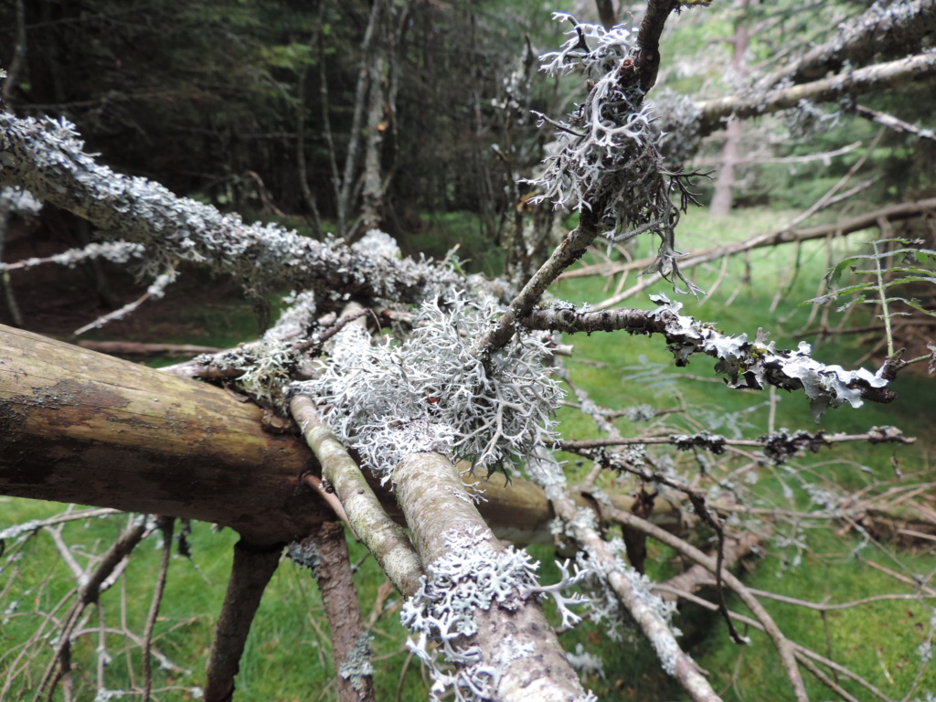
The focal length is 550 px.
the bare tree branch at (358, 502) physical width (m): 0.012
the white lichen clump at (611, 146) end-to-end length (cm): 8.0
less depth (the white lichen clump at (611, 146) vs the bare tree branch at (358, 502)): white lichen clump
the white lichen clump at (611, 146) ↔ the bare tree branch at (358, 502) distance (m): 0.146
